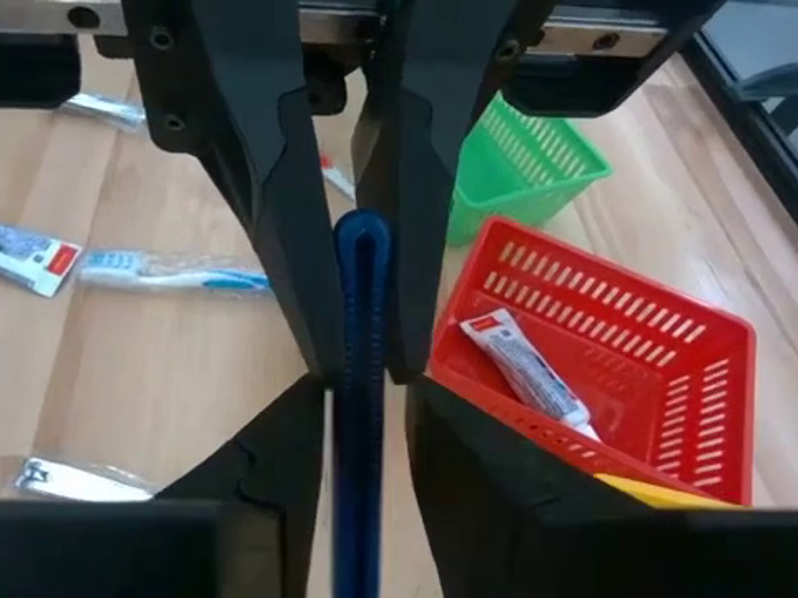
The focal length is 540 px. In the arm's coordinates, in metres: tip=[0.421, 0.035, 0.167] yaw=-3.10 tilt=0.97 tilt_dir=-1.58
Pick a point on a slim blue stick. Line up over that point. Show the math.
Slim blue stick: pixel (361, 334)
Spot straight below the gripper: (376, 393)
Offset right in the picture: about -0.006 m
Offset up in the picture: about 0.002 m
Picture right, in the arm's axes = (cos(yaw), sin(yaw)) = (cos(-3.10), sin(-3.10)) = (-0.999, -0.042)
Picture up, in the arm's axes = (-sin(yaw), cos(yaw)) = (0.042, -0.999)
Move = offset right * picture right + offset up * picture up = -0.006 * (-0.999, -0.042) + 0.002 * (0.042, -0.999) = (0.006, -0.002) m
Target = tip + move = (0.421, 0.035) + (0.006, -0.002) = (0.427, 0.033) m
Distance to move = sqrt(0.006^2 + (-0.002)^2) = 0.006 m
Lined up before the move (within 0.02 m)? 0.006 < 0.02, so yes
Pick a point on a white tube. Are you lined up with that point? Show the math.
White tube: pixel (526, 369)
Spot straight below the gripper: (376, 393)
Offset right in the picture: about 0.113 m
Offset up in the picture: about 0.093 m
Picture right, in the arm's axes = (cos(yaw), sin(yaw)) = (cos(-3.10), sin(-3.10)) = (-0.999, -0.042)
Picture up, in the arm's axes = (-sin(yaw), cos(yaw)) = (0.042, -0.999)
Move = offset right * picture right + offset up * picture up = 0.113 * (-0.999, -0.042) + 0.093 * (0.042, -0.999) = (-0.109, -0.098) m
Target = tip + move = (0.421, 0.035) + (-0.109, -0.098) = (0.312, -0.063) m
Distance to move = sqrt((-0.109)^2 + (-0.098)^2) = 0.147 m
Lined up (within 0.02 m)? 0.147 >= 0.02, so no
